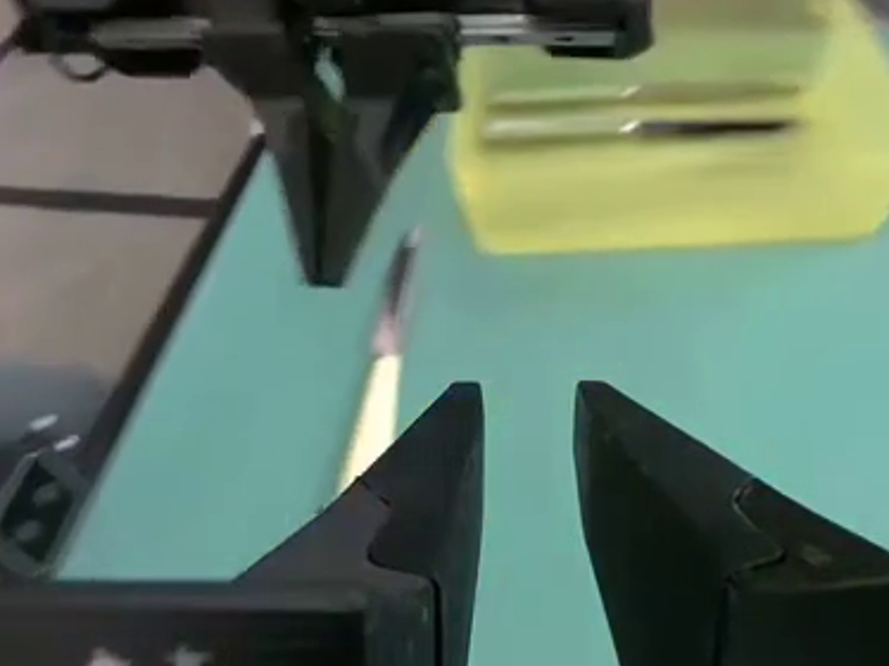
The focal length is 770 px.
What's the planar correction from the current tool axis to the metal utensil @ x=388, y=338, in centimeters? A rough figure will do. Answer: left: 5 cm; down: 11 cm
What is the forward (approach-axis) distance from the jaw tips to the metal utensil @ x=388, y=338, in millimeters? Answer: 280 mm
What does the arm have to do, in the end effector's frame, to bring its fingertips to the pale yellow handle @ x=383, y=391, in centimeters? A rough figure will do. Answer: left: 5 cm; down: 12 cm; forward: 25 cm
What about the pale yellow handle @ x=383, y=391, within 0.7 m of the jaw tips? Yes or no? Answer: yes
